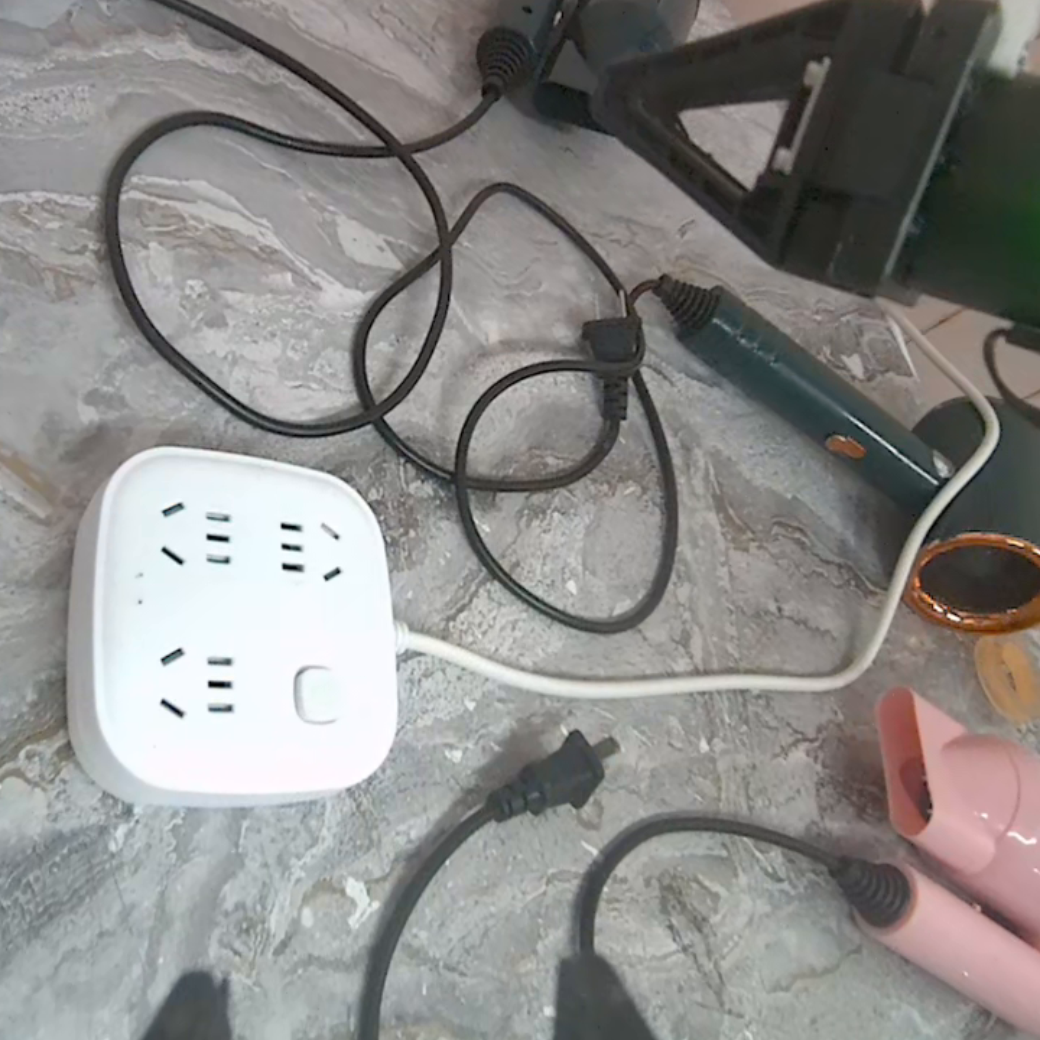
Grasp planning: width of the white power strip at x=231, y=562? Answer in cm. Return JSON.
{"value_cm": 9.9}
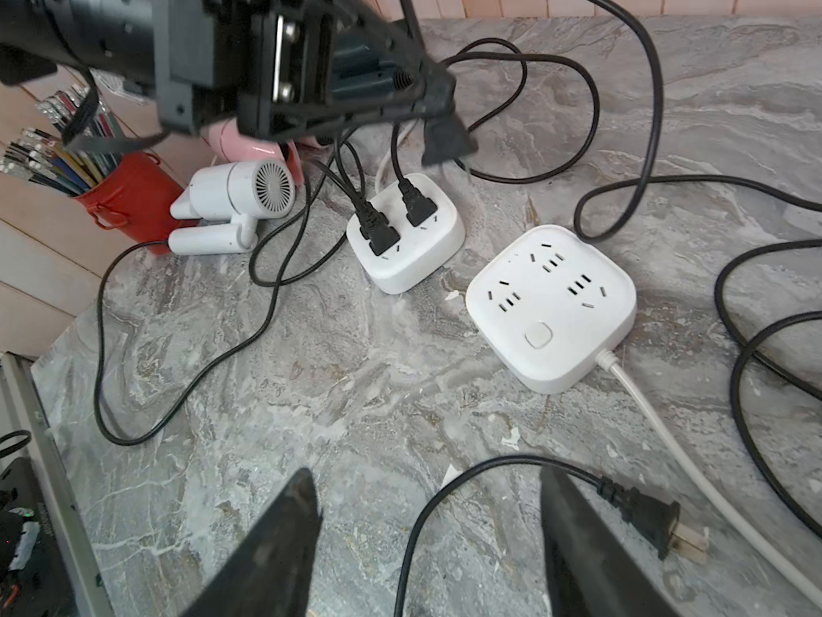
Grasp planning: width of the white square power strip at x=550, y=298? Answer in cm. Return JSON.
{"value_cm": 10.0}
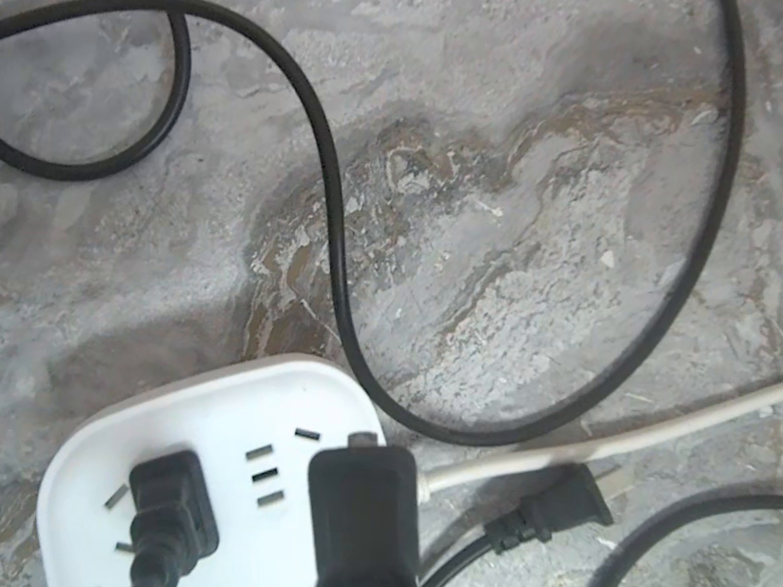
Grasp planning: width of the plug at x=173, y=523? Answer in cm. Return JSON.
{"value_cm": 2.2}
